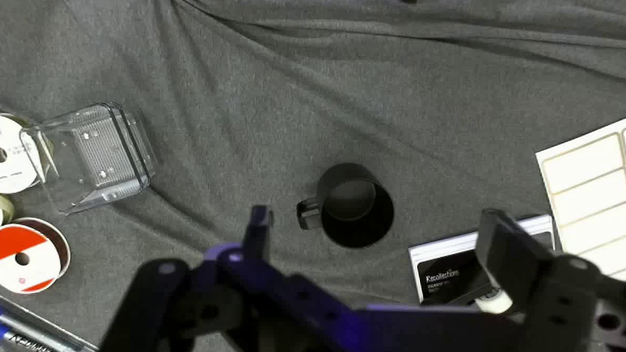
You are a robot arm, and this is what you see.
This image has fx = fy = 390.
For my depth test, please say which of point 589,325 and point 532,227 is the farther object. Point 532,227
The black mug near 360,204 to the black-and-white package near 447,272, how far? 6.6in
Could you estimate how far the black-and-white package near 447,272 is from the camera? 21.6in
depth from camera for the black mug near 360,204 20.1in
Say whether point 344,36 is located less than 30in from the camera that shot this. Yes
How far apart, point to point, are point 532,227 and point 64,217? 25.3in
